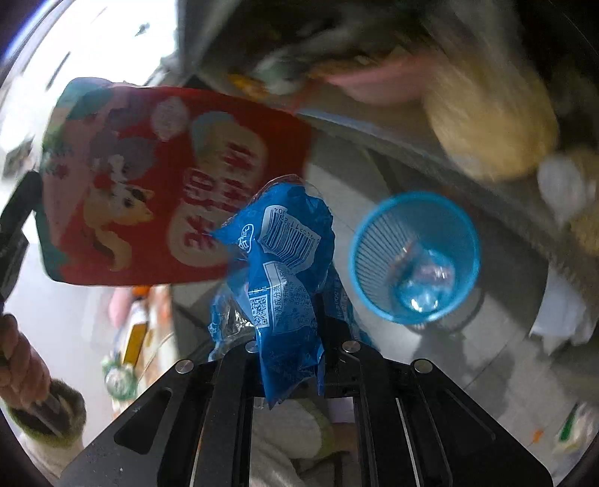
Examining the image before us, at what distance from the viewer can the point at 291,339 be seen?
78 mm

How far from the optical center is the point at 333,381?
67 mm

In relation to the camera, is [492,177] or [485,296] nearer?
[492,177]

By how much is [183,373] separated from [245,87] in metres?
0.99

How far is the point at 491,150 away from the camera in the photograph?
0.19 meters

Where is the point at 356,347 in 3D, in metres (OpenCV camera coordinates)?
(0.019, 0.037, 0.078)

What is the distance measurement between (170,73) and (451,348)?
1.50 m

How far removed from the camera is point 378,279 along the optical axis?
1.574 feet

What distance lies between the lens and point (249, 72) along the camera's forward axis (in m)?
0.70

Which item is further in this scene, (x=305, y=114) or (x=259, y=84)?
(x=259, y=84)

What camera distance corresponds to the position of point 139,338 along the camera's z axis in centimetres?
31.5

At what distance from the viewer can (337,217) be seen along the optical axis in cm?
79.8

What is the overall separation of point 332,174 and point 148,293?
0.77 metres

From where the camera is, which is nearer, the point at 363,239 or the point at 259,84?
the point at 363,239

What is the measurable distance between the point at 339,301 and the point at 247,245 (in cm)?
5.1

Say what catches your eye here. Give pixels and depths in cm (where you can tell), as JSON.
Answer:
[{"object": "crumpled blue wrapper", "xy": [288, 262], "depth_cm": 9.3}, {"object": "blue mesh bin", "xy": [359, 239]}, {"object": "red snack bag", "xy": [149, 180]}]

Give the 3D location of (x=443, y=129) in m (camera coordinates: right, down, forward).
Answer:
(0.199, -0.170, 0.255)

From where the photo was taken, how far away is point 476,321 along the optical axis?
1.380 ft
